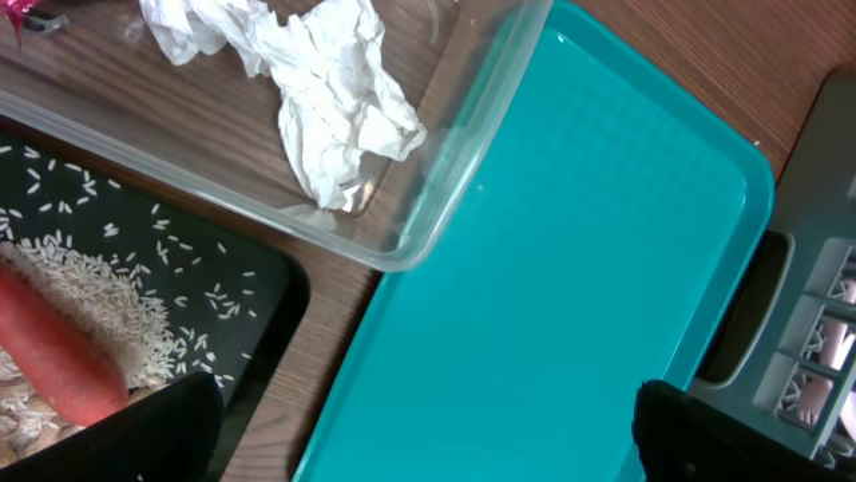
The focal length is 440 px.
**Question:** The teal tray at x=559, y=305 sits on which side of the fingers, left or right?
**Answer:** Right.

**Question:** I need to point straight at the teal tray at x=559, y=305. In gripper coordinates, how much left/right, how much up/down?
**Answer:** 104mm to the right / 125mm down.

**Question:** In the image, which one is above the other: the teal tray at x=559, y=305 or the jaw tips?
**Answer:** The teal tray at x=559, y=305.

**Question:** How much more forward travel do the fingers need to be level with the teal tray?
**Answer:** 218mm.

